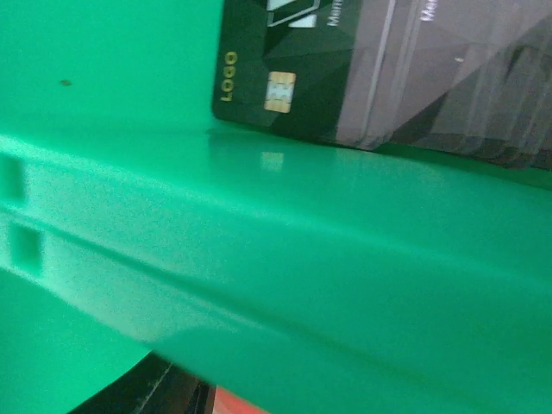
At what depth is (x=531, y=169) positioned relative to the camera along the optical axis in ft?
0.26

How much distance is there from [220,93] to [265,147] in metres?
0.05

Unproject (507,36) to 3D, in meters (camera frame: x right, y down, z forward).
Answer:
(0.051, -0.038, 0.073)

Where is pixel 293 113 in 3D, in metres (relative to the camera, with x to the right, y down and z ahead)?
(0.004, -0.029, 0.102)

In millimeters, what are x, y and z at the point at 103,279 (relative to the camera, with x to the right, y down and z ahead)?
(-21, 9, 40)

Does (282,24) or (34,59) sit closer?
(34,59)

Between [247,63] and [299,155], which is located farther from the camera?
[247,63]

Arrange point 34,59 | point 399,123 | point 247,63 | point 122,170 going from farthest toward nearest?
point 247,63
point 399,123
point 34,59
point 122,170

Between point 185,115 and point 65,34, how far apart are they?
4.2cm

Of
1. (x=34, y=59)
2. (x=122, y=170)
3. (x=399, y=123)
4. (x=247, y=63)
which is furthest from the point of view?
(x=247, y=63)

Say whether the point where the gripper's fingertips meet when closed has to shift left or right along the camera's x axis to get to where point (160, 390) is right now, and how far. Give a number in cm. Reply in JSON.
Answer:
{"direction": "left", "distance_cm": 2.0}

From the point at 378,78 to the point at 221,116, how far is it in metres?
0.06

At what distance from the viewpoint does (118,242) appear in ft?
0.12

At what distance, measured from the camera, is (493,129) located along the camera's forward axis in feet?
0.26

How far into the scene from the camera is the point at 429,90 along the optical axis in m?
0.08

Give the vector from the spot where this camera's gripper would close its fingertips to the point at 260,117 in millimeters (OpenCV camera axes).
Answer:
(-7, -63, 13)

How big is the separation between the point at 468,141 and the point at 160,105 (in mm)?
85

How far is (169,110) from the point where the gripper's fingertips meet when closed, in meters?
0.07

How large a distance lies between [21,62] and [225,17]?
67 millimetres

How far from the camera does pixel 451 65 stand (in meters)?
0.08

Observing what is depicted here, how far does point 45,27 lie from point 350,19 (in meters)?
0.07

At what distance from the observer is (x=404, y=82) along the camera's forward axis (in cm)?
8.4

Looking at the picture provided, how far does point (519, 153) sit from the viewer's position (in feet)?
0.25

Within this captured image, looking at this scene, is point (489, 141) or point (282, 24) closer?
point (489, 141)

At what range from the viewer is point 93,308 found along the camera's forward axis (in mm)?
42

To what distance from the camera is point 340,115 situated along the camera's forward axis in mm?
94
